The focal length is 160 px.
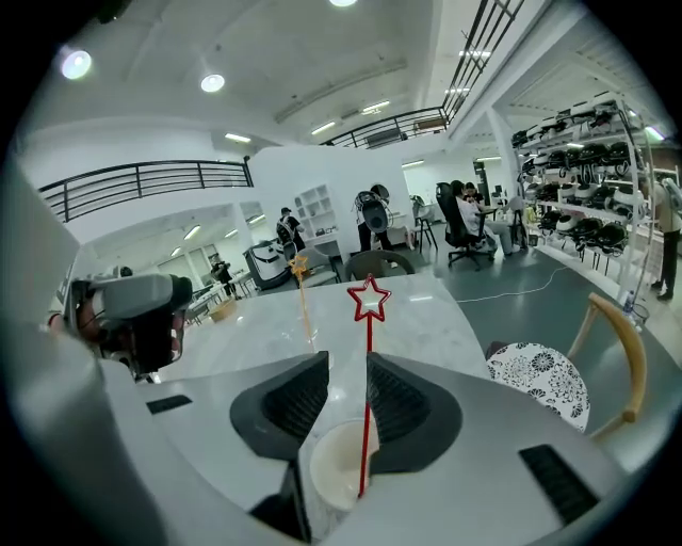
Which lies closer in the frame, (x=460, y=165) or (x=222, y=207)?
(x=222, y=207)

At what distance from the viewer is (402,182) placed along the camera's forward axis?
308.3 centimetres

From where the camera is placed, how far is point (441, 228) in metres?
4.27

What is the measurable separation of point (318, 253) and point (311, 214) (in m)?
2.28

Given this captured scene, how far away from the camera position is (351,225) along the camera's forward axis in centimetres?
369.3

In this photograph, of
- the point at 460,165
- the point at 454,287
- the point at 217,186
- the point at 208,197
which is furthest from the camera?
the point at 460,165

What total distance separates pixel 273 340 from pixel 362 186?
11.956 ft

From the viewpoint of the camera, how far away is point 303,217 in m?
3.90

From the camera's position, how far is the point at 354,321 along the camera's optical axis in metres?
0.42

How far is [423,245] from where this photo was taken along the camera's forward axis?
10.852 feet

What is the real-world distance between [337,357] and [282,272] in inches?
148.07

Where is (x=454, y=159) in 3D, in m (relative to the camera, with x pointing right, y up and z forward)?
(3.758, 3.941, 4.144)

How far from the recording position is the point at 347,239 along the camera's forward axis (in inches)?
151.99

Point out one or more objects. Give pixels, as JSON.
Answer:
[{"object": "cup", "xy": [338, 470]}, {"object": "red star stick", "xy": [369, 315]}]

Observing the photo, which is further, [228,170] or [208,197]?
[228,170]

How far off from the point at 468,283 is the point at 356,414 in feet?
6.55

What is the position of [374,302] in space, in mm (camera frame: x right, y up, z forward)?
(91, -83, 476)

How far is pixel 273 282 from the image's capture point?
140.14 inches
